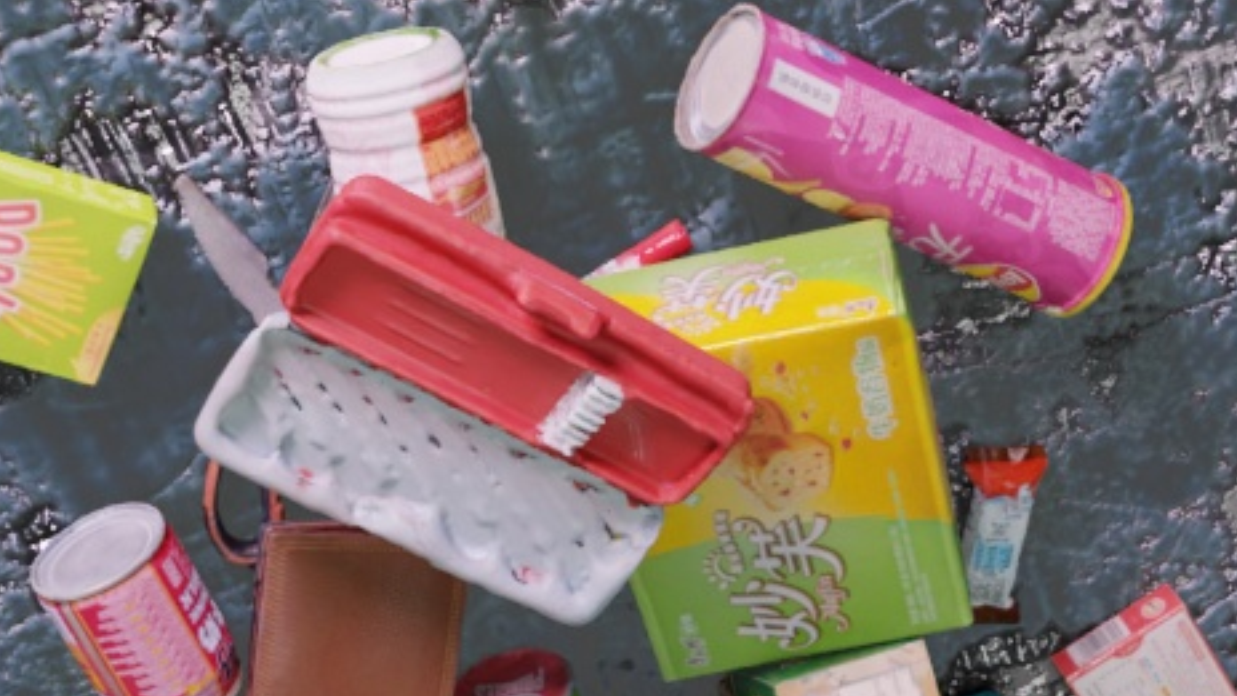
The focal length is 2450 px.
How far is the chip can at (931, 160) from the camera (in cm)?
111.9
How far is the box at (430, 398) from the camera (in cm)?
104.6
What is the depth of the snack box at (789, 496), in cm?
114.3
